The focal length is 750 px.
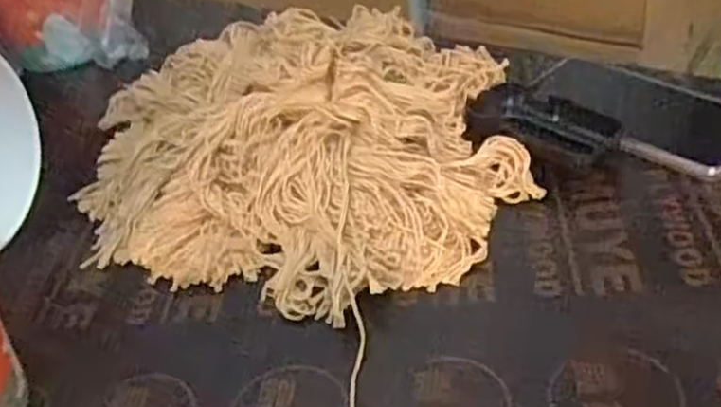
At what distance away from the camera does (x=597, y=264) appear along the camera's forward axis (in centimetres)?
43.4

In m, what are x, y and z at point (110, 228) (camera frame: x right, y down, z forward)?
(-0.172, 0.017, 0.522)

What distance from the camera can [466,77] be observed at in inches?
21.73

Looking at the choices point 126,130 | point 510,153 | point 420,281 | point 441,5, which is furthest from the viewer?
point 441,5

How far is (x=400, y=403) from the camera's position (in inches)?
14.82

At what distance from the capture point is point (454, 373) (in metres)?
0.389

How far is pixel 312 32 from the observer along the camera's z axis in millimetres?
590

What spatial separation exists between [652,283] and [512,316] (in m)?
0.082

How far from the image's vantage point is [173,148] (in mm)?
543

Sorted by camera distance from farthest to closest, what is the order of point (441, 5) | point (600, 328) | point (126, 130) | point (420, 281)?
point (441, 5), point (126, 130), point (420, 281), point (600, 328)

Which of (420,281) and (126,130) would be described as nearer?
(420,281)

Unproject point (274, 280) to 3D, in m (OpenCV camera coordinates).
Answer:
(-0.052, 0.047, 0.458)

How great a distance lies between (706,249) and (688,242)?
0.036ft

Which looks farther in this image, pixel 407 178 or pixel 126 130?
pixel 126 130

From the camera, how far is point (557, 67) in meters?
0.593

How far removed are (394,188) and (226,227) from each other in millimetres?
111

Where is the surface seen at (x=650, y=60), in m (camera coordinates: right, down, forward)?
(0.685, -0.338, 1.766)

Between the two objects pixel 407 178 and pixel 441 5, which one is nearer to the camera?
pixel 407 178

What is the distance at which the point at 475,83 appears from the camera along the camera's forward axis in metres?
0.553

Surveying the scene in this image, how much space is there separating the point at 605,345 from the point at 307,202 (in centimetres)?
19.5

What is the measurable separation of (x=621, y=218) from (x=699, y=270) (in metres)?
0.059

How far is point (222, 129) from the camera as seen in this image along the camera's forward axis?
1.692ft

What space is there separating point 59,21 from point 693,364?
60.3cm
